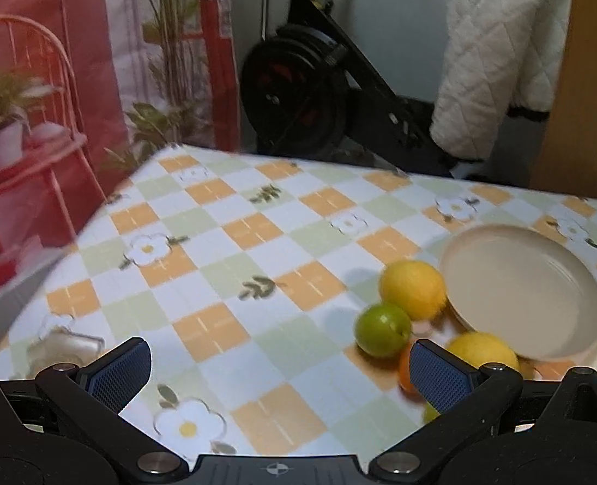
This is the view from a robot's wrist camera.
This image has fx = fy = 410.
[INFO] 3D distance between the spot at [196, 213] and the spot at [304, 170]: 176 millimetres
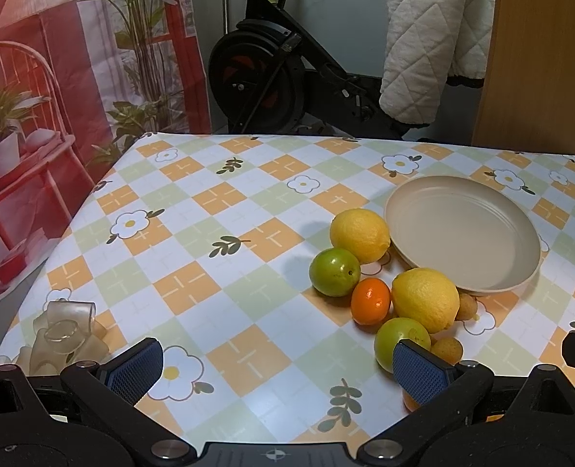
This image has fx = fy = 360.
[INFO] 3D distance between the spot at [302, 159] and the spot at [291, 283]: 237 millimetres
